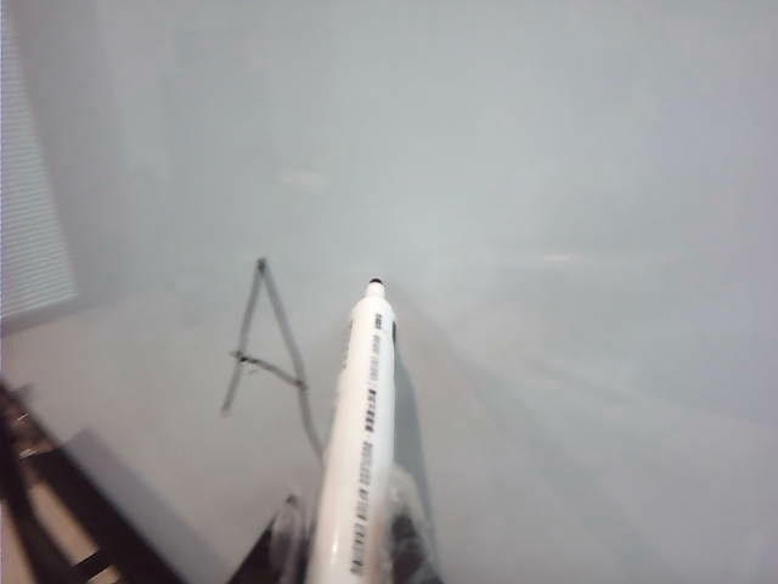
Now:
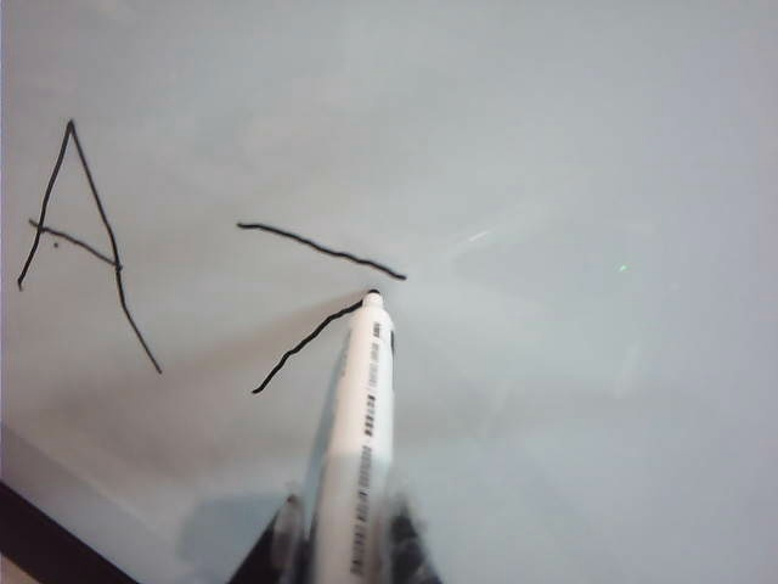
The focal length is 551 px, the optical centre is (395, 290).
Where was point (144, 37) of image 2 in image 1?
[315, 174]
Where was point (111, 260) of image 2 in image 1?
[294, 382]
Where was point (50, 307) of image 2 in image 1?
[247, 432]
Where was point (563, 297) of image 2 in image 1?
out of view
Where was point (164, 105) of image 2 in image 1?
[333, 230]
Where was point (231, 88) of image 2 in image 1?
[388, 203]
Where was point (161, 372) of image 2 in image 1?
hidden
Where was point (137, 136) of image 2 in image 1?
[313, 263]
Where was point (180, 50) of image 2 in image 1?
[344, 179]
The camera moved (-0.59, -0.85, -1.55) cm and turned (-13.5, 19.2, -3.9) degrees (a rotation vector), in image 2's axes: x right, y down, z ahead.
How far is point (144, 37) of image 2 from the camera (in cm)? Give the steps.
Same point in image 1: (315, 174)
Lens distortion: small
Corrected for the turn = (315, 174) rotated by (13.5, -19.2, 3.9) degrees = (106, -10)
Parallax in y = -10 - 37 = -47 px
Pixels from centre = -10 - 290 = -300 px
Depth = (focal length · move down - pixels from centre · move ahead) / parallax = (551 · (-0.85) - (-300) · (-1.55)) / (-47) = (-468.35 - 465) / (-47) = -933.35 / (-47) = 19.9 cm
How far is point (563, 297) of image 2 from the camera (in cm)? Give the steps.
Same point in image 1: out of view, so can't triangulate
Depth by eye ≈ 16.5 cm
